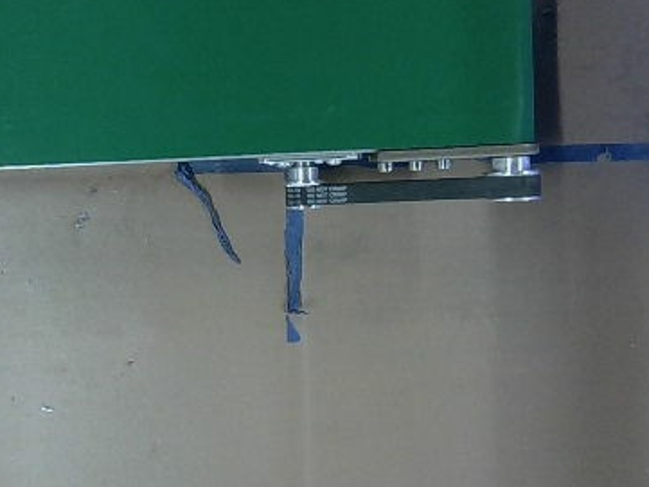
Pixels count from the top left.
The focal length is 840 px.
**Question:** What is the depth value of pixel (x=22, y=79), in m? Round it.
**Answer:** ~0.38m

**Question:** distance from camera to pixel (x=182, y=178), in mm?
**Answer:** ~456mm

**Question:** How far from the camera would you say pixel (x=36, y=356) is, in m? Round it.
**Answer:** ~0.46m

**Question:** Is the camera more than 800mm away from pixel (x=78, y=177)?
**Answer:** no

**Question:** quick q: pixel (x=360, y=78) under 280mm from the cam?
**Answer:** no

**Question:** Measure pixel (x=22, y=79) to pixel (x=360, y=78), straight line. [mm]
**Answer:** ~156mm

